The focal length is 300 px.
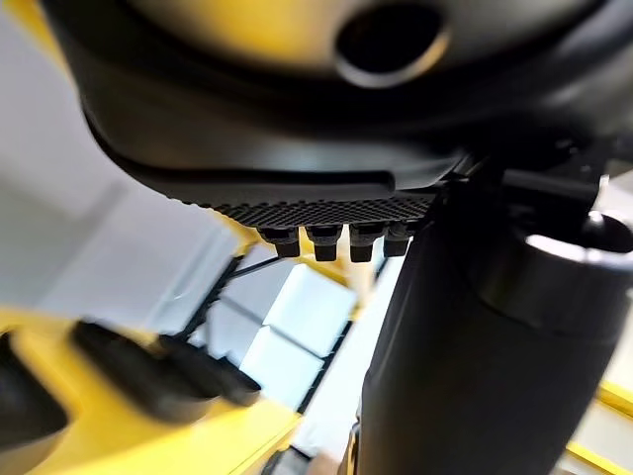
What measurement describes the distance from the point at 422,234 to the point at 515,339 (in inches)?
1.07

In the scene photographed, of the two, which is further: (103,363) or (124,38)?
(103,363)

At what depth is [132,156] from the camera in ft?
0.207

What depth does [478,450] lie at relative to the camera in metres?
0.063

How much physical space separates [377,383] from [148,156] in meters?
0.076

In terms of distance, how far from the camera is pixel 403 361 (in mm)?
70

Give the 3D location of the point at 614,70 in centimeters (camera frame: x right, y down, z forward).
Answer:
(4.7, -3.0, 4.6)

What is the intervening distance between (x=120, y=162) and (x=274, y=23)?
0.046 metres

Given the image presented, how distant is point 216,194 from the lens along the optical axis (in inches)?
2.81

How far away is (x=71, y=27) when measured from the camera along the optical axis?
42 millimetres

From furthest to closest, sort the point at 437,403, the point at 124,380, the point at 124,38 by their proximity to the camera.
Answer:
the point at 124,380
the point at 437,403
the point at 124,38

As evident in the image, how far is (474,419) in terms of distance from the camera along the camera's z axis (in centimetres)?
6.1

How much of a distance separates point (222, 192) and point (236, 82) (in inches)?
1.07

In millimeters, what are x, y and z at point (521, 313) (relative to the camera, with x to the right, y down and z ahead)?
(35, 11, 54)

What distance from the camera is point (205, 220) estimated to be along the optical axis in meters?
1.249

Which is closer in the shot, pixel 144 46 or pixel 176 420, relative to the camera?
pixel 144 46

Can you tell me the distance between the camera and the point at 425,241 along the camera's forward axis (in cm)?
6.6

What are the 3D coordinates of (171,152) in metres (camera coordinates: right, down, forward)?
(-0.032, -0.020, 0.060)

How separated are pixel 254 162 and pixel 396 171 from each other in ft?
0.099

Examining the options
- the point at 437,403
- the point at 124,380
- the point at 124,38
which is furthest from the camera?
the point at 124,380

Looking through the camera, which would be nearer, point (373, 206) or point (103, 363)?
point (373, 206)

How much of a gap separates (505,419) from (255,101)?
0.078 meters

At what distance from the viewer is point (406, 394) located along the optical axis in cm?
6.9
